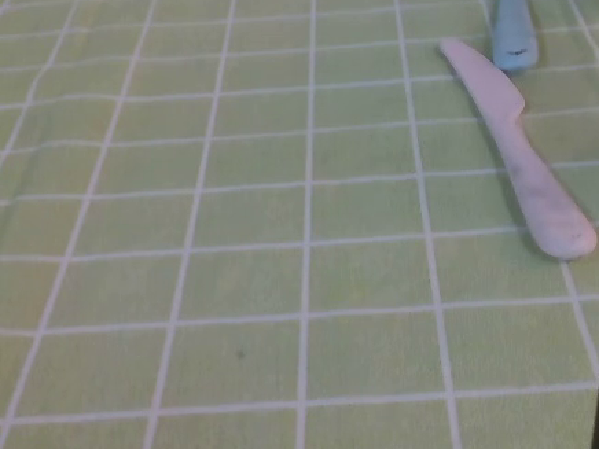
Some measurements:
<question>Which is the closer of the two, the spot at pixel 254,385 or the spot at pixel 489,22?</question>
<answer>The spot at pixel 254,385.</answer>
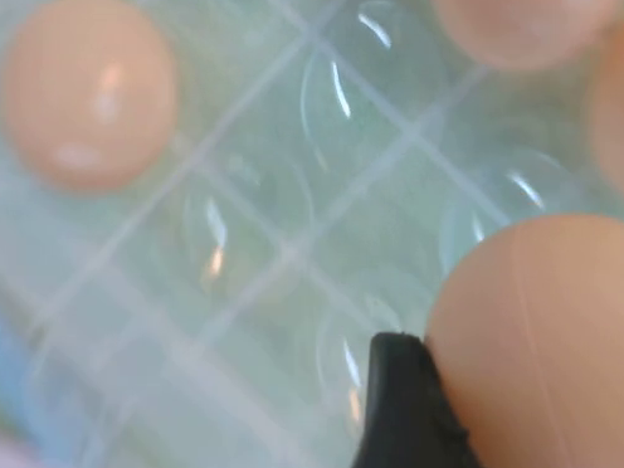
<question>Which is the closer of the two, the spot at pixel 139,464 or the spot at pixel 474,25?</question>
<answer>The spot at pixel 474,25.</answer>
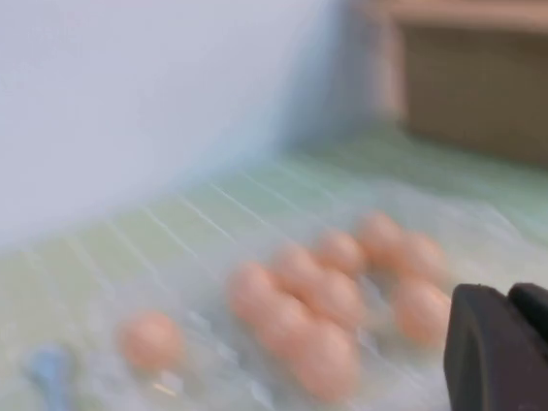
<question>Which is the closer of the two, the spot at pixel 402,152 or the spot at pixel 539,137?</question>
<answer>The spot at pixel 539,137.</answer>
